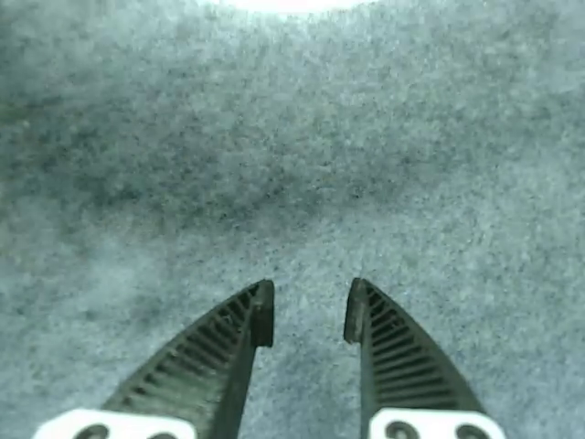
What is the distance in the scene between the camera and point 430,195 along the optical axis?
0.515 feet

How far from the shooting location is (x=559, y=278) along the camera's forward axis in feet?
0.523

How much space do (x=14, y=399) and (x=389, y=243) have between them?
5.27 inches

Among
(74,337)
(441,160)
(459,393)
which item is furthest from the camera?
(441,160)

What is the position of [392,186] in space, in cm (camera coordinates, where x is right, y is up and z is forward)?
(3.4, 1.3, 15.5)

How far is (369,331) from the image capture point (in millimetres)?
100

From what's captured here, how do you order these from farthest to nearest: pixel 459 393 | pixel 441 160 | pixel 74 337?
pixel 441 160 > pixel 74 337 > pixel 459 393

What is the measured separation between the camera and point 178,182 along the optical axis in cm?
14.5

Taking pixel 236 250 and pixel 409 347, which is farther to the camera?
pixel 236 250

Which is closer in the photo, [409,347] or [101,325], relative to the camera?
[409,347]

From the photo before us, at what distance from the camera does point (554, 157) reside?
167 millimetres

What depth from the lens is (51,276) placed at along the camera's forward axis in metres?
0.135

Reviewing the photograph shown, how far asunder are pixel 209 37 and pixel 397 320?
0.121m

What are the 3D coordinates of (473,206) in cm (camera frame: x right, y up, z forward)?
(6.6, 0.5, 15.9)

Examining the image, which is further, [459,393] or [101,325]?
[101,325]

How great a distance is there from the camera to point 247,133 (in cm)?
15.1

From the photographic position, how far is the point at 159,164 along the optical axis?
0.476ft

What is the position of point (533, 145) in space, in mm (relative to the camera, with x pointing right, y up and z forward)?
(93, 30, 166)

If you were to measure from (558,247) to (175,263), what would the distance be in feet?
0.476

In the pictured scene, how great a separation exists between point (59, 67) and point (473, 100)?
15.5 cm

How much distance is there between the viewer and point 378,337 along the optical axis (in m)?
0.098

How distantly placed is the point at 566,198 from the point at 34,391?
0.666 ft

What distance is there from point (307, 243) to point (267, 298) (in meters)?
0.032
